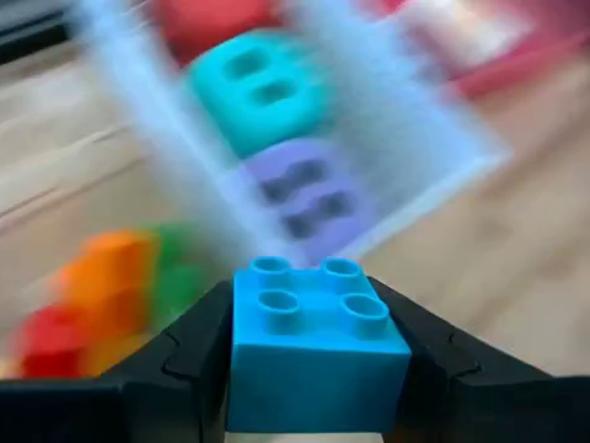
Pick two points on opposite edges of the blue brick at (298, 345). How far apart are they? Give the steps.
Real size: about 3.2 cm
Edges: (233, 344), (410, 348)
Size in the image = sqrt((410 - 233)^2 + (348 - 344)^2) = 177 px
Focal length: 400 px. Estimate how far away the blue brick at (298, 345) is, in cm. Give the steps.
Distance = focal length * real size / size in the image = 400 * 3.2 / 177 = 7.2 cm
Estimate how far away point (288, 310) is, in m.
0.072
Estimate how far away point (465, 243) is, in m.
0.348
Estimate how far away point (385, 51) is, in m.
0.247
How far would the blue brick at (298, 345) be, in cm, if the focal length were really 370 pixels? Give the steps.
Distance = focal length * real size / size in the image = 370 * 3.2 / 177 = 6.7 cm
